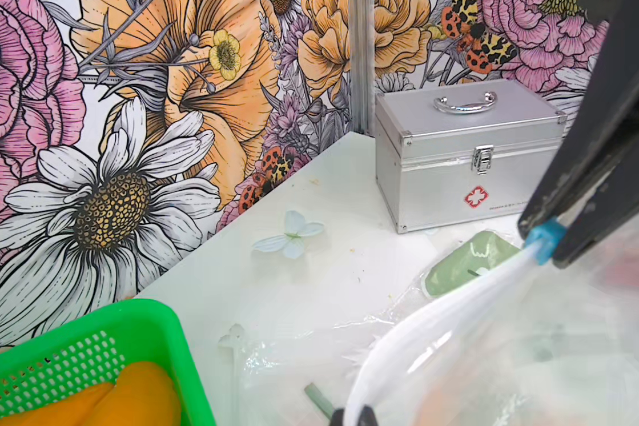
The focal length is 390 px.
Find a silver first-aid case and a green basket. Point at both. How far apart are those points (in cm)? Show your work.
Silver first-aid case: at (465, 140), depth: about 55.1 cm
Green basket: at (126, 333), depth: about 41.2 cm
Gap in the image plane: about 45.7 cm
Depth gap = 55.1 - 41.2 = 13.9 cm
Total distance = sqrt(gap in the image plane^2 + depth gap^2) = sqrt(45.7^2 + 13.9^2) = 47.8 cm
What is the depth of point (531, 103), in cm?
59.5
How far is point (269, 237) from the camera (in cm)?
63.6
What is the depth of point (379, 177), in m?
0.710
